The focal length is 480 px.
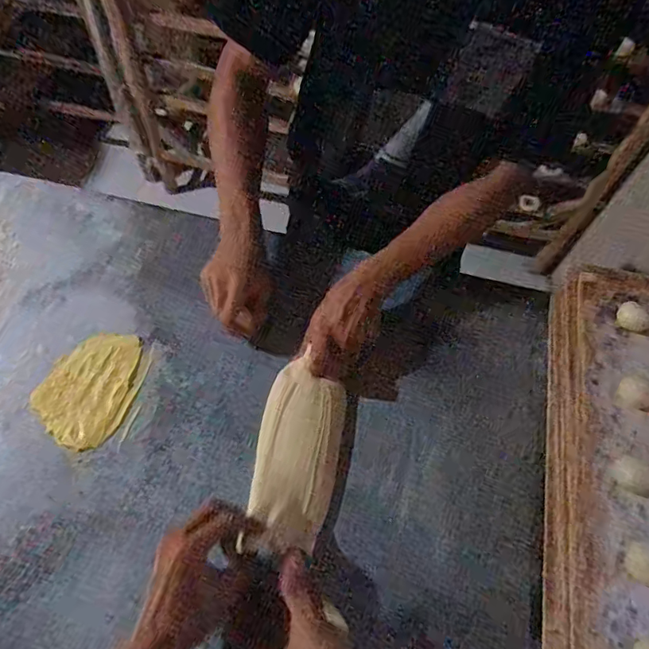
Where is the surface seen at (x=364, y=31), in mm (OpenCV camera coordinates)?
(49, -361, 594)

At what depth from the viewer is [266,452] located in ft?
1.721

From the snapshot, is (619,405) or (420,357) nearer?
(619,405)

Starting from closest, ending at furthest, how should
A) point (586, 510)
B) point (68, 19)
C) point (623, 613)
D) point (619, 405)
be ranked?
point (623, 613) < point (586, 510) < point (619, 405) < point (68, 19)

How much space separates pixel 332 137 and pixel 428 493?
47.1 centimetres

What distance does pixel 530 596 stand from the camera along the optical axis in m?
0.481

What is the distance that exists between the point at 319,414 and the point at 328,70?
43.6cm

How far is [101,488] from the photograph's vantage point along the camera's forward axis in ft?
1.658

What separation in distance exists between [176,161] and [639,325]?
1.648 metres

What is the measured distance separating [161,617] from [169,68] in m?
1.689

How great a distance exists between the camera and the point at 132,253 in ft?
2.174

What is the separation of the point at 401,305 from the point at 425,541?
0.282 meters

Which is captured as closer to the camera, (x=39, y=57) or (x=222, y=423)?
(x=222, y=423)

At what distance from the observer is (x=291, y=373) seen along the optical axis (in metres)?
0.564

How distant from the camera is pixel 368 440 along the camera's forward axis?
1.840 ft

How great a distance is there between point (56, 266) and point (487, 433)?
593mm

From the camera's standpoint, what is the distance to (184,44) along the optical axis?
1.595 metres

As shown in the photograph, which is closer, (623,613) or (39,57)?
(623,613)

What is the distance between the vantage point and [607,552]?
438 mm

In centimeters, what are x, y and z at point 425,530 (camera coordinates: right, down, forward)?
(10.9, 22.1, 51.8)

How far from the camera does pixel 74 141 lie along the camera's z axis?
5.607 ft

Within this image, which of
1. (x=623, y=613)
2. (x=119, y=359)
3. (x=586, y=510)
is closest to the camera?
(x=623, y=613)

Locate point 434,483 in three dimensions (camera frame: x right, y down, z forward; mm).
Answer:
(125, 181, 547)
